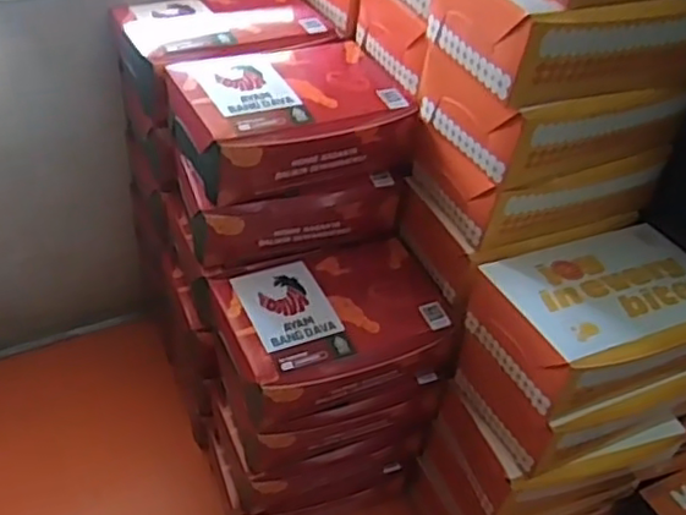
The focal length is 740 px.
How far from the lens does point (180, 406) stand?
0.829 metres

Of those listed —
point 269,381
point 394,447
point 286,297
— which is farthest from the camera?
point 394,447

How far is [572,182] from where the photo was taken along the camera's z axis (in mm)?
639

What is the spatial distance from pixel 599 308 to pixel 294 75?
0.984 ft

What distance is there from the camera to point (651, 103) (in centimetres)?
58.5

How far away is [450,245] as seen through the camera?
23.39 inches

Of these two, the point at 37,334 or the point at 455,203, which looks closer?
the point at 455,203

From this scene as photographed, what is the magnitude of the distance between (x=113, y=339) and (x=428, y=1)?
51.0 cm

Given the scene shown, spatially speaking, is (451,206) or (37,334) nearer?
(451,206)

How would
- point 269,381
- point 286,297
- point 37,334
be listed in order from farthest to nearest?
point 37,334
point 286,297
point 269,381

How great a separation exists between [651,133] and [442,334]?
230mm

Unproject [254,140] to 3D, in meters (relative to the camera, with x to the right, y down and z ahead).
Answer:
(-0.063, -0.084, 0.537)

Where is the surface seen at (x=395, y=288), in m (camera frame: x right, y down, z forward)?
(0.044, 0.026, 0.616)

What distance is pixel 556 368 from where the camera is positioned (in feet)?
1.634

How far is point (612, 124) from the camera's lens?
60.7 centimetres

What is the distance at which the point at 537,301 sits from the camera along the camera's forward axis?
52.5cm

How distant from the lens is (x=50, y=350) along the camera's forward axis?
2.692ft

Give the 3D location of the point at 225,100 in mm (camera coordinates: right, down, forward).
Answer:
(-88, -118, 563)

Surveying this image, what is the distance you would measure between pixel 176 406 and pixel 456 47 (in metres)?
0.515

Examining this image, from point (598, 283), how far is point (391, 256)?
175 millimetres

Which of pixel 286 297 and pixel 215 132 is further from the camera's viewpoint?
pixel 286 297

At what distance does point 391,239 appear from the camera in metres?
0.652

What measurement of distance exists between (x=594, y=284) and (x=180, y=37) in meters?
0.393
